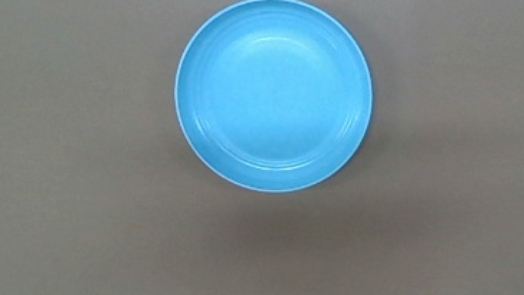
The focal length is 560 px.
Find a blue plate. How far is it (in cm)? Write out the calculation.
Location: (272, 84)
Edge pixels: (176, 94), (372, 94)
Size in the image = 372 - 176 = 196 px
Real size ≈ 19.5 cm
Depth = focal length · real size / size in the image = 560 · 19.5 / 196 = 55.7 cm
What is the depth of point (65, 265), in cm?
62.1
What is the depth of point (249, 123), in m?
0.58
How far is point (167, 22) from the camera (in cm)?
56.4
